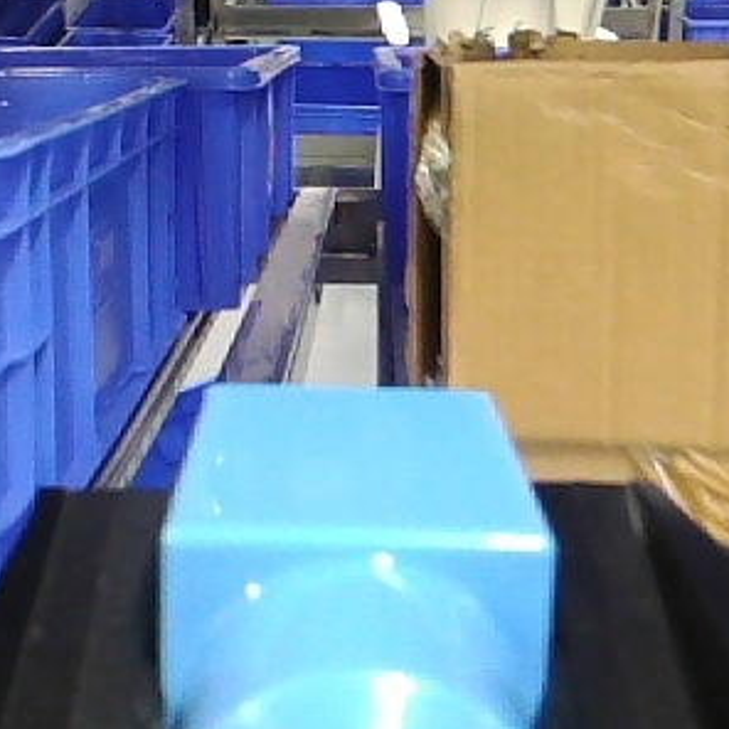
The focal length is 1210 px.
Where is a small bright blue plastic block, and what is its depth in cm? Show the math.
Location: (360, 552)
Endpoints: (163, 630), (550, 630)
Size in pixels = 550 - 163 = 387 px
Real size ≈ 2.9 cm
Distance from the camera = focal length · real size / size in pixels = 1210 · 2.9 / 387 = 9.1 cm
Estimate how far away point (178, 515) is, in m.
0.094
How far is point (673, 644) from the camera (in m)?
0.093
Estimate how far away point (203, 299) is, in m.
0.829
